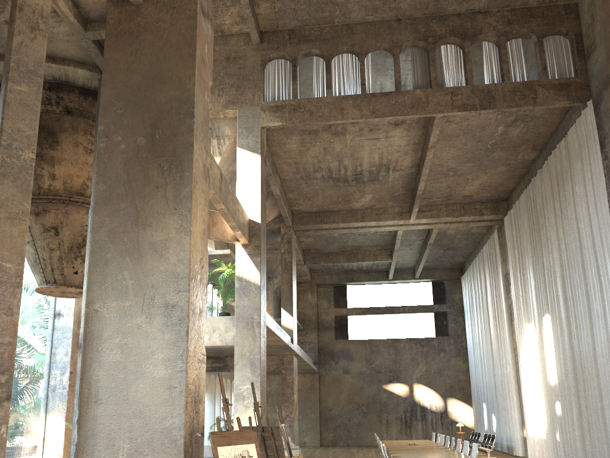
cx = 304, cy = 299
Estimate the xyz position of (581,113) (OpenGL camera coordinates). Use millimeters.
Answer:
(6736, 4529, -12744)

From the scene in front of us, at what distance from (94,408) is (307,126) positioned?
436 inches

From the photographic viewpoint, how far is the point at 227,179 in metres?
15.3

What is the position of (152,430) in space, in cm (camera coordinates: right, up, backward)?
(-145, -125, -498)

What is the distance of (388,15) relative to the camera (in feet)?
43.7

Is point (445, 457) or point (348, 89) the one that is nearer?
point (445, 457)

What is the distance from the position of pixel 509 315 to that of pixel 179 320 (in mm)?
17158

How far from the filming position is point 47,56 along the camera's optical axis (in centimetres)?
704

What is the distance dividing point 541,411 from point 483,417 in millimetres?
8041

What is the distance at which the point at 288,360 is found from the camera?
757 inches

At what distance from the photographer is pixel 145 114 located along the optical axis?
18.8 ft

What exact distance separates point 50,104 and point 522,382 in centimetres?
1645

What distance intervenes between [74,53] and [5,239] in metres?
3.51

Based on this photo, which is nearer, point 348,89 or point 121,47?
point 121,47

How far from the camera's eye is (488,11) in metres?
13.2

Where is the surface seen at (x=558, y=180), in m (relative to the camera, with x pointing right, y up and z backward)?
(6.92, 3.24, -14.29)

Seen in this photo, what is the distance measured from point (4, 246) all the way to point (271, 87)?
34.3 ft

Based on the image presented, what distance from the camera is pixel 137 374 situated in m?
5.12

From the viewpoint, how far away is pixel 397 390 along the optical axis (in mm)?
27834

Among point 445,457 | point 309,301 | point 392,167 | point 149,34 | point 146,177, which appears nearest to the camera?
point 146,177

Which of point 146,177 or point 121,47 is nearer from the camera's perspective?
point 146,177

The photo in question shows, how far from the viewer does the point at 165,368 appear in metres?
5.10

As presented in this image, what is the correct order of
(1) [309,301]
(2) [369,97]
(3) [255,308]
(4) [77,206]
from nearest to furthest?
(4) [77,206]
(3) [255,308]
(2) [369,97]
(1) [309,301]
